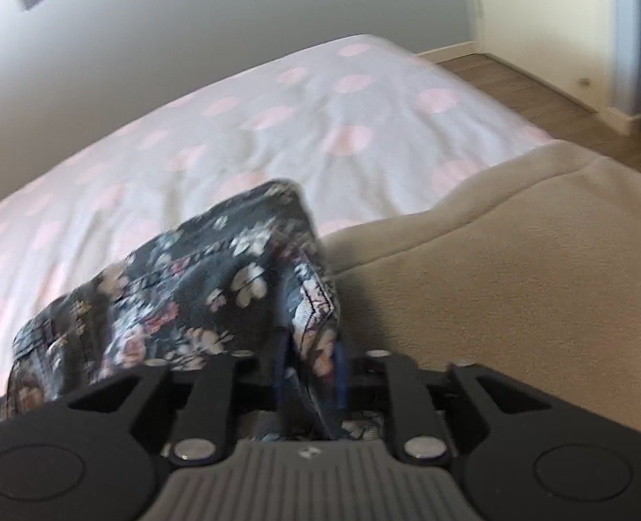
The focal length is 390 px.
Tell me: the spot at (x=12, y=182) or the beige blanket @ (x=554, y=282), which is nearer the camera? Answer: beige blanket @ (x=554, y=282)
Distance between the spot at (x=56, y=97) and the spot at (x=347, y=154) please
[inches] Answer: 56.0
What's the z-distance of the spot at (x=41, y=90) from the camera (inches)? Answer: 45.0
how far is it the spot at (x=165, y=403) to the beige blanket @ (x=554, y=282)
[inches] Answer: 7.4
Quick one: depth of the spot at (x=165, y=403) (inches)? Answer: 3.0
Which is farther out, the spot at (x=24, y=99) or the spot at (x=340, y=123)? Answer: spot at (x=24, y=99)
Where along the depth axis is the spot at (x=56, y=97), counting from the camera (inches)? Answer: 46.7
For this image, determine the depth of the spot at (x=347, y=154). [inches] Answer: 17.3
